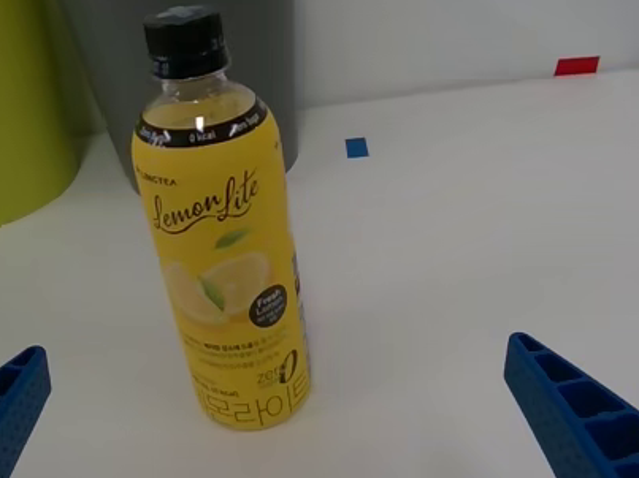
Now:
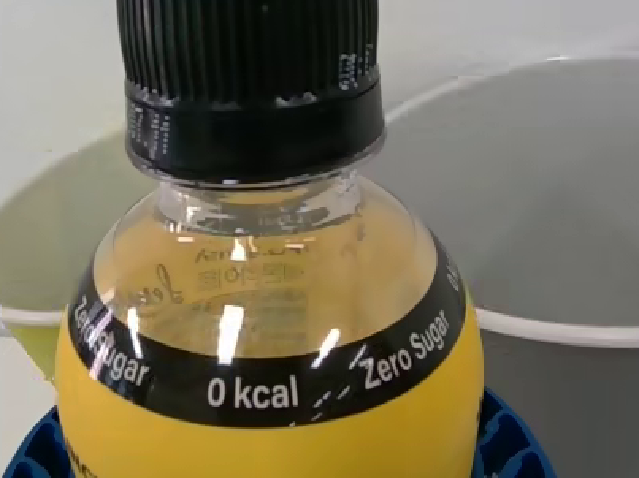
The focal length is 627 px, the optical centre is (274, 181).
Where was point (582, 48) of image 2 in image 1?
out of view
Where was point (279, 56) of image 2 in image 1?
moved
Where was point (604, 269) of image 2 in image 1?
hidden
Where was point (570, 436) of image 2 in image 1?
[141, 0]
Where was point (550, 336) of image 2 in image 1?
out of view
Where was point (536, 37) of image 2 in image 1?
out of view
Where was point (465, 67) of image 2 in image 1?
out of view
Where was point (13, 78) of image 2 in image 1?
out of view
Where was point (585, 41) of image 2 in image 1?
out of view
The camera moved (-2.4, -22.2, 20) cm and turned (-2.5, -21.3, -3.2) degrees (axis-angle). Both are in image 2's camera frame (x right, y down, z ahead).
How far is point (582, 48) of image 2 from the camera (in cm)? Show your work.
Same point in image 1: out of view, so can't triangulate
Depth by eye ≈ 32.4 cm
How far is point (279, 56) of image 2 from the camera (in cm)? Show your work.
Same point in image 1: it moved, so can't triangulate
Depth by eye ≈ 7.2 cm
